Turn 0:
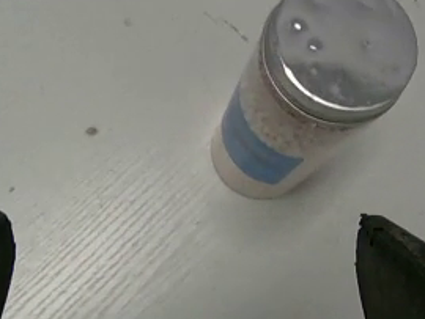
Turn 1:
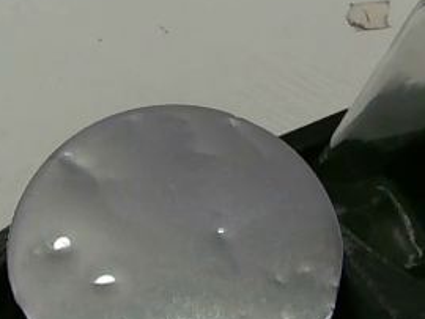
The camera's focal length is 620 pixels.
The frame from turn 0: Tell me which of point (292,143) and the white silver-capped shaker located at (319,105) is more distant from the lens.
point (292,143)
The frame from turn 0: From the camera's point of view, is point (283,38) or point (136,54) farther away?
point (136,54)
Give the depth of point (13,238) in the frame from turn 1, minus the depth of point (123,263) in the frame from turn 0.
-23.5 cm
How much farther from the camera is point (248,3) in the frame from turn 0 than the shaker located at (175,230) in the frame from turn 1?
29.3 cm
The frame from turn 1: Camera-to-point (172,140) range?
11.5 cm
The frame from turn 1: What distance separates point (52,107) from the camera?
32.0 cm
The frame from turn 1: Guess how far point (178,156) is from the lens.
11.2 cm
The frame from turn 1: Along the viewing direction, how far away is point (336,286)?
10.2 cm
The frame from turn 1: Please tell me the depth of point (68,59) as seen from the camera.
33.4 cm
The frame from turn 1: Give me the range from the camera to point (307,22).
36.3 cm
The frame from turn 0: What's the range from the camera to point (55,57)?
36.7 cm
